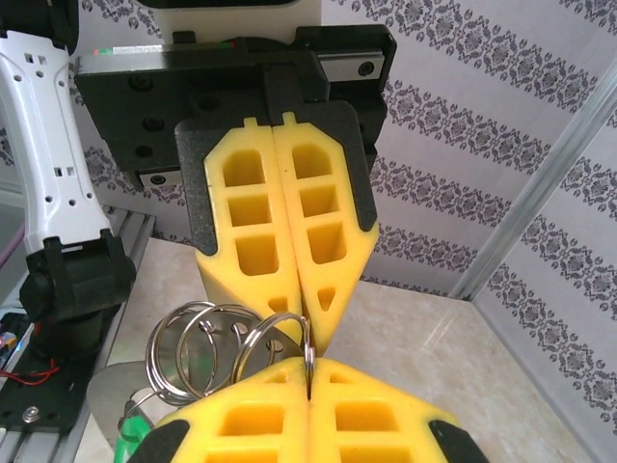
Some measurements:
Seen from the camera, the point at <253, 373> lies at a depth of 95 mm.
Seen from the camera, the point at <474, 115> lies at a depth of 699 mm.
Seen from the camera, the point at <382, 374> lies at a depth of 569 mm.
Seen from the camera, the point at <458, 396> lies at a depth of 589 mm.
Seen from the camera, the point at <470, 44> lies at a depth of 630 mm.
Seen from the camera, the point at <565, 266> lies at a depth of 730 mm.
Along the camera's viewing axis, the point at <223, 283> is 95 mm out.
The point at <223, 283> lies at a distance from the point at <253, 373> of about 24 mm.
